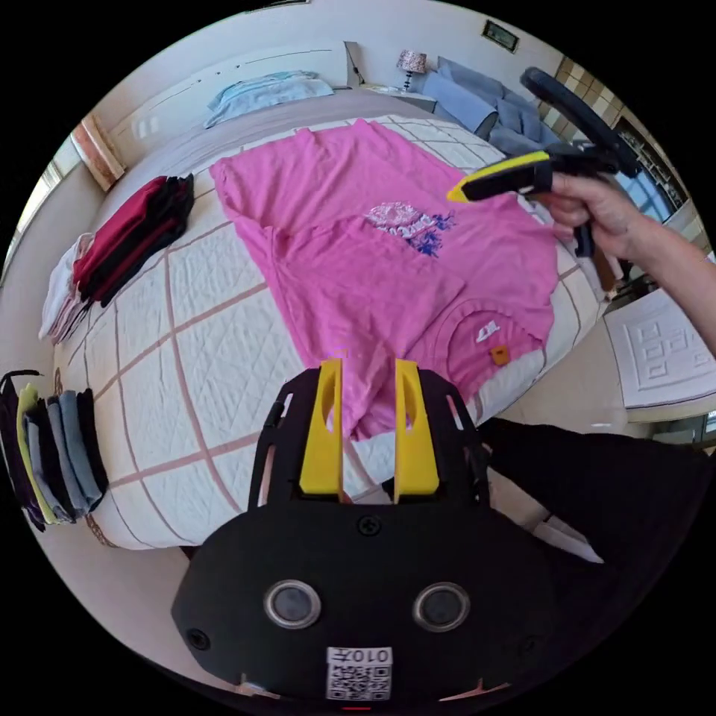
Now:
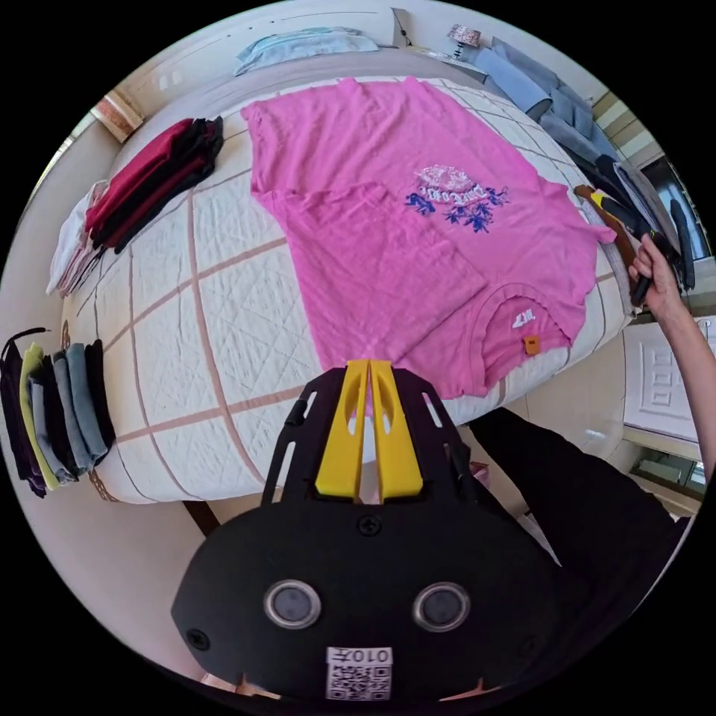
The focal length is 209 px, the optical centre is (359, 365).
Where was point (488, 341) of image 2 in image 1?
[452, 360]
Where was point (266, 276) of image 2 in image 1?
[235, 327]
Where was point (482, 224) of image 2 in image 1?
[432, 250]
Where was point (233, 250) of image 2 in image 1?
[204, 305]
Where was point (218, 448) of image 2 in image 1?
[203, 492]
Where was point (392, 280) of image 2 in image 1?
[348, 318]
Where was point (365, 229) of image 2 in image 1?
[320, 273]
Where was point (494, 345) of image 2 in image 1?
[459, 363]
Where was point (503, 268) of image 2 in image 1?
[457, 287]
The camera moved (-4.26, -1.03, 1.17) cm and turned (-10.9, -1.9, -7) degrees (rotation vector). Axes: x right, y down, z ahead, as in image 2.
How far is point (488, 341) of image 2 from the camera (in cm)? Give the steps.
Match in image 1: (452, 360)
Lens distortion: too large to triangulate
Estimated depth ≈ 29.3 cm
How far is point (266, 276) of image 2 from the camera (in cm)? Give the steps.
Match in image 1: (235, 327)
Lens distortion: too large to triangulate
Estimated depth ≈ 29.2 cm
